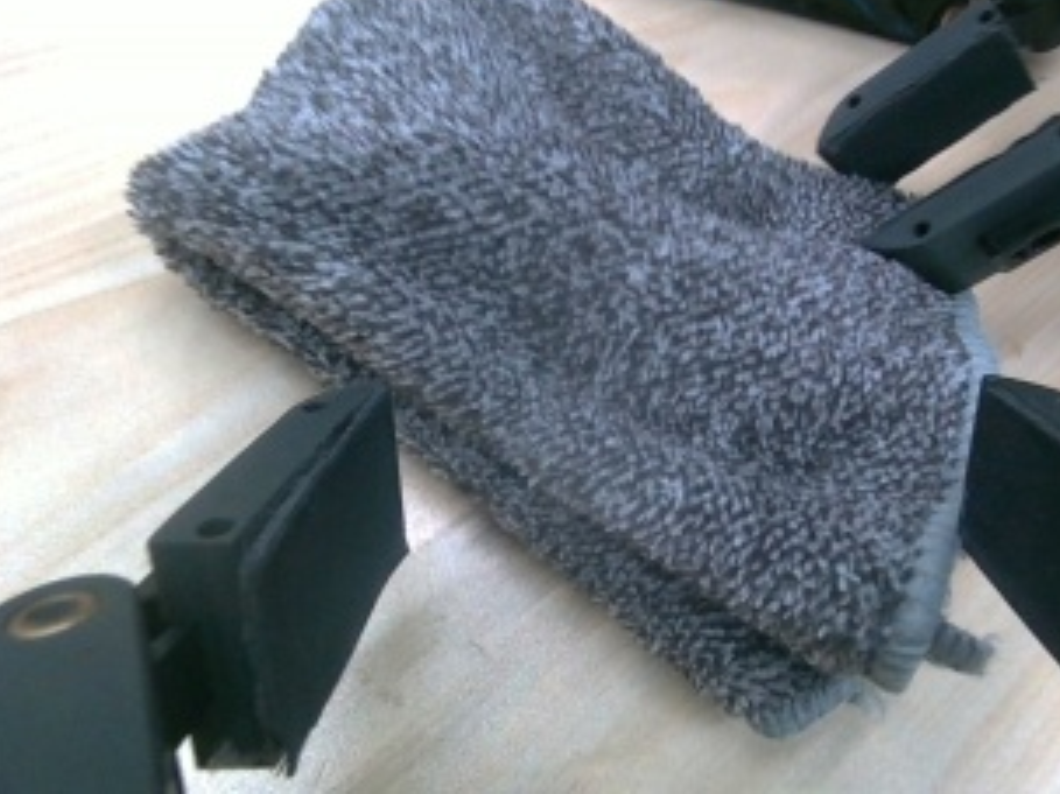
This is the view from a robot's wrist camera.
Prompt: The grey knitted cloth at column 477, row 211 less wide than 0.2 m? Write 1 for yes and 0 for no.
Response: 1

